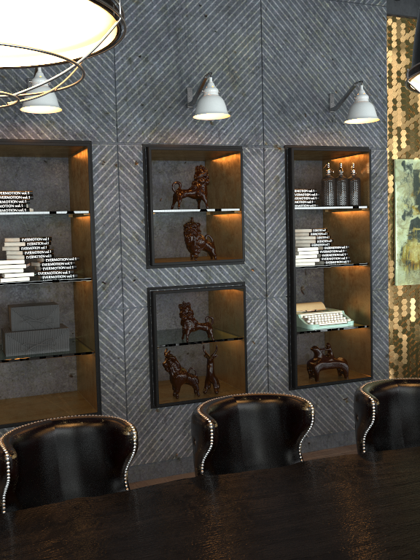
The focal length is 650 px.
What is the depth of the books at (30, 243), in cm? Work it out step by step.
Edges: (4, 242), (51, 242)
Physical span ≈ 31.5 cm
Span in pixels = 51 − 4 = 47 px
Depth = focal length × physical span ÷ span in pixels = 650 × 31.5 ÷ 47 = 435.6 cm
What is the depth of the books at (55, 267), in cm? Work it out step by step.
Edges: (38, 268), (76, 267)
Physical span ≈ 25.9 cm
Span in pixels = √((76 − 38)² + (268 − 267)²) = 38 px
Depth = focal length × physical span ÷ span in pixels = 650 × 25.9 ÷ 38 = 443.0 cm
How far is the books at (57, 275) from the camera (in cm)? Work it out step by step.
Edges: (38, 274), (77, 274)
Physical span ≈ 27.0 cm
Span in pixels = 77 − 38 = 39 px
Depth = focal length × physical span ÷ span in pixels = 650 × 27.0 ÷ 39 = 450.0 cm
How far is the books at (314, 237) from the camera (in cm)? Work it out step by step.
Edges: (295, 237), (330, 237)
Physical span ≈ 27.2 cm
Span in pixels = 330 − 295 = 35 px
Depth = focal length × physical span ÷ span in pixels = 650 × 27.2 ÷ 35 = 505.1 cm
